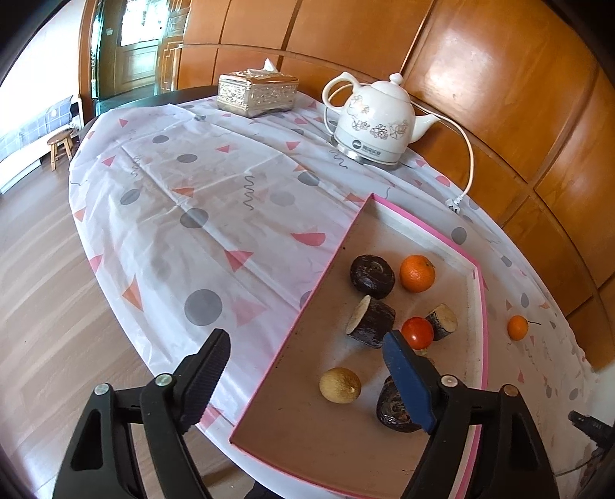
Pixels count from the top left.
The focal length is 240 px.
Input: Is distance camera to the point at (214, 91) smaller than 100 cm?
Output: yes
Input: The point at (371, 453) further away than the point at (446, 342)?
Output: no
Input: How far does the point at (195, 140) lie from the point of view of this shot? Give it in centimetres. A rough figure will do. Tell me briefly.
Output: Its depth is about 33 cm.
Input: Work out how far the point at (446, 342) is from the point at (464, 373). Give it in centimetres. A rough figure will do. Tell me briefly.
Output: Straight line: 4 cm.
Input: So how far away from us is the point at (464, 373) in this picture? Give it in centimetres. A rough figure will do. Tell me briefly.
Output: Close to 19 cm.
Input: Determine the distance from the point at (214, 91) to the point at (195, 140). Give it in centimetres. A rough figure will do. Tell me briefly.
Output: Best guess: 43 cm.
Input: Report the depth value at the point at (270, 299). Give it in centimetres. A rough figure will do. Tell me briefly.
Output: Roughly 19 cm.
